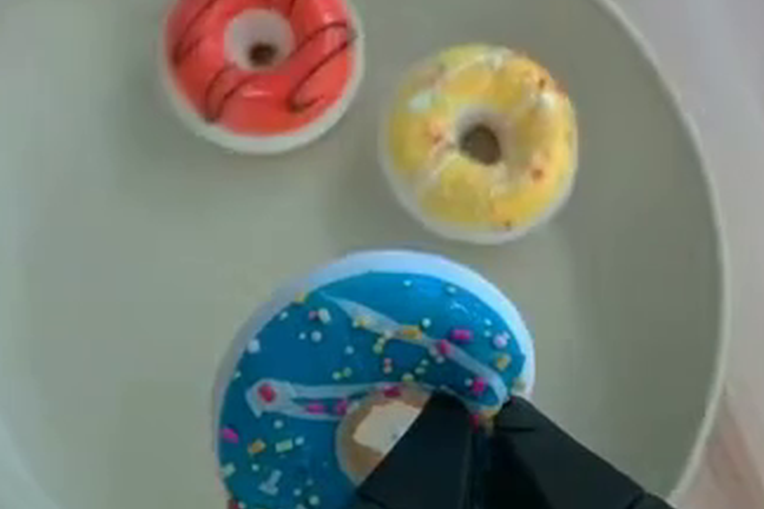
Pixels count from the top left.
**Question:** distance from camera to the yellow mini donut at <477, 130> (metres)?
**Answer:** 0.191 m

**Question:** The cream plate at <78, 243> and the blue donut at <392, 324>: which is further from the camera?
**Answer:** the cream plate

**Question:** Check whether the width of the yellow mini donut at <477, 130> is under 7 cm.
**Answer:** yes

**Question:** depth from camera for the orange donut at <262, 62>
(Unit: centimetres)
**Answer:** 19.1 cm

